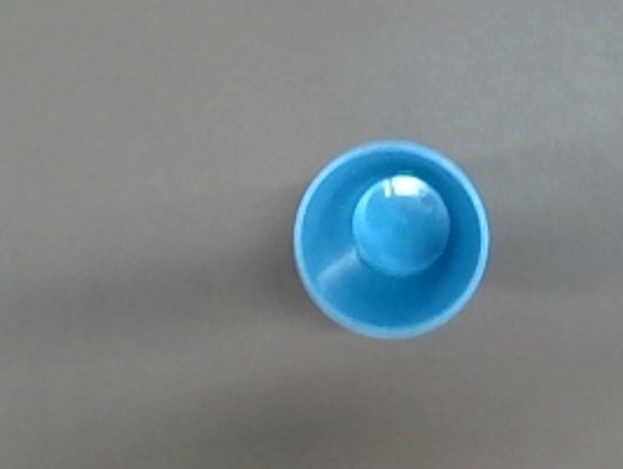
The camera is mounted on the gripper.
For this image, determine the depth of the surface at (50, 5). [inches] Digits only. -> 20.2
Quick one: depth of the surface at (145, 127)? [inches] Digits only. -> 20.1
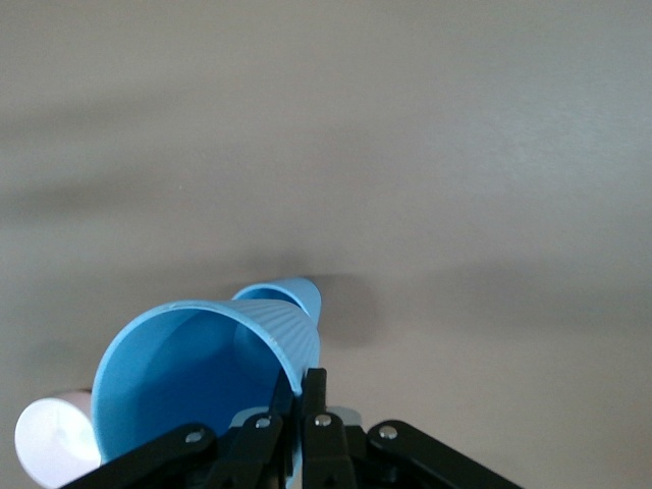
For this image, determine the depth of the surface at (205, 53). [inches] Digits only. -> 17.1
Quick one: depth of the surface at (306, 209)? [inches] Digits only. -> 17.1
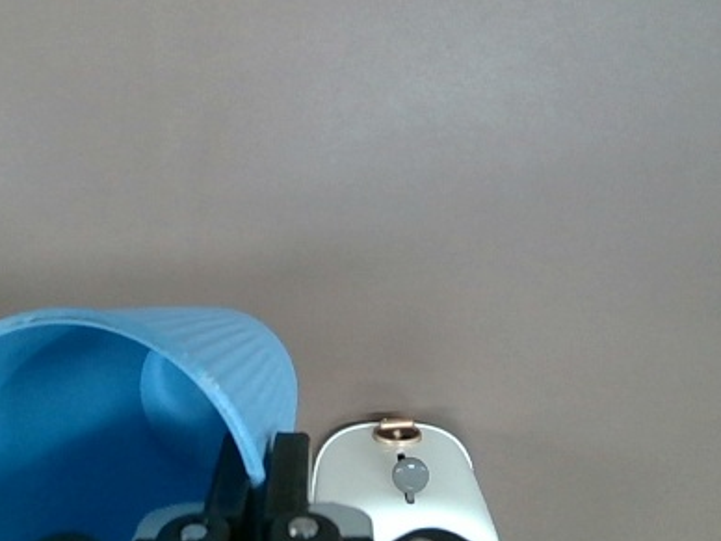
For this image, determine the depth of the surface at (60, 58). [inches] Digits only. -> 23.1
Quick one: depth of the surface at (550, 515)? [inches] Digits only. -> 26.2
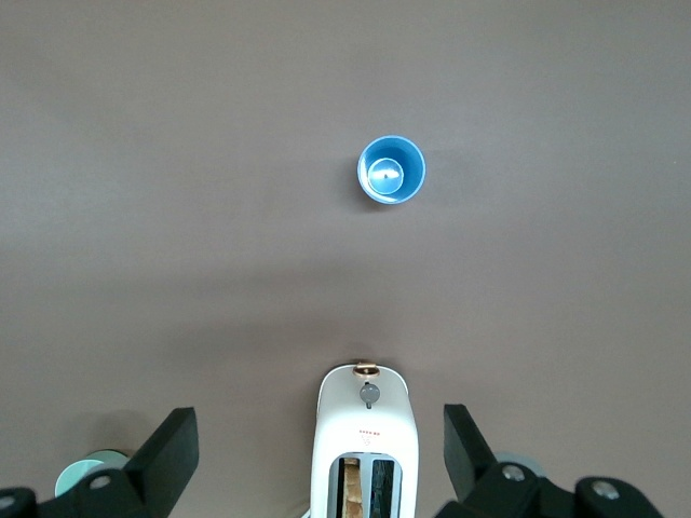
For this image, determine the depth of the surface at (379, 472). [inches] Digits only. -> 21.6
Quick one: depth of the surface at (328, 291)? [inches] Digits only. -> 25.4
